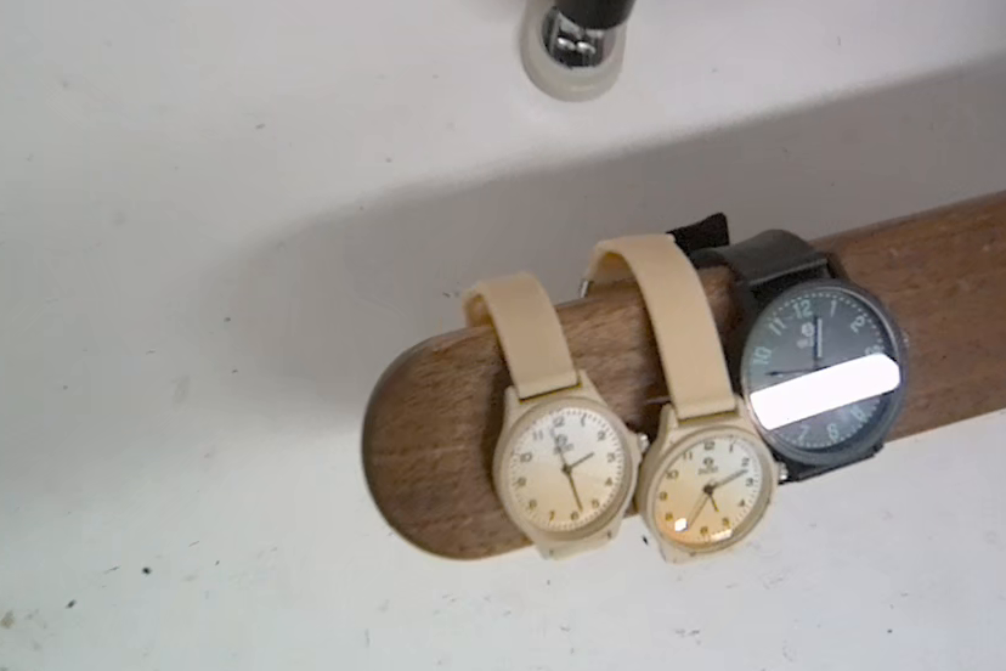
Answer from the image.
If the outer beige watch at (564, 447) and the black-dial watch at (824, 356) were swept rightward together in the camera's view, which of the black-dial watch at (824, 356) or the outer beige watch at (564, 447) would be at the back, liable to be bumped from behind?
the outer beige watch

Which way, left or right in the camera's view, would the outer beige watch at (564, 447) move if kicked on the side turned toward the black-dial watch at (824, 356)?
left

